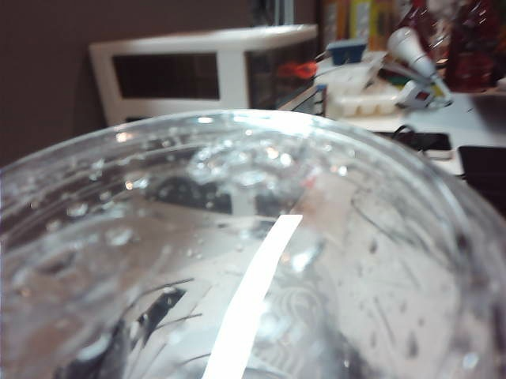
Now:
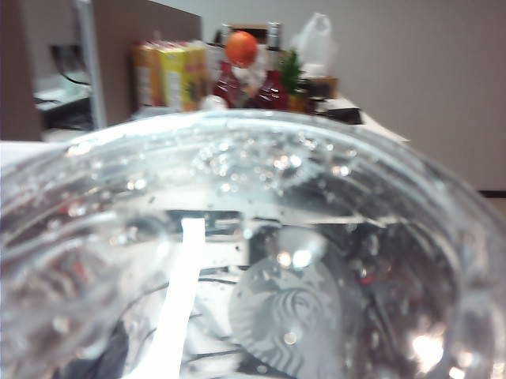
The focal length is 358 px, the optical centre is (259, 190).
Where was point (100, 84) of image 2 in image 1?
[293, 18]
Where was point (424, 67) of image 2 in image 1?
out of view
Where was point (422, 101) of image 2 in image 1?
out of view
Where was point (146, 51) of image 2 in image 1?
out of view
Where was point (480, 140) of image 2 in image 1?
out of view
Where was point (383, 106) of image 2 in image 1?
out of view
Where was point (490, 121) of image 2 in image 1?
out of view
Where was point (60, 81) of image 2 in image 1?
hidden
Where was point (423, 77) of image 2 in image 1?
out of view
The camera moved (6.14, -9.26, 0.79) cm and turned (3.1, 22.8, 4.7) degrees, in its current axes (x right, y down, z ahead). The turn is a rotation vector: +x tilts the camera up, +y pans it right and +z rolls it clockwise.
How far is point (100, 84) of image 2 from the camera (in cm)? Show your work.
In image 1: (293, 18)
Lens distortion: small
With the camera's turn undone = (293, 18) rotated by (-3.1, -22.8, -4.7) degrees = (134, 37)
Shift in y = 37 - 84 = -47 px
Pixels from centre = 37 - 190 = -153 px
Depth = (focal length · move down - pixels from centre · move ahead) / shift = (358 · (-9.26) - (-153) · 0.79) / (-47) = (-3315.08 - (-120.87)) / (-47) = -3194.21 / (-47) = 68.0 cm
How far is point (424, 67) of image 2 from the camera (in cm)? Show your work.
In image 1: out of view, so can't triangulate
Estimated depth ≈ 180.2 cm
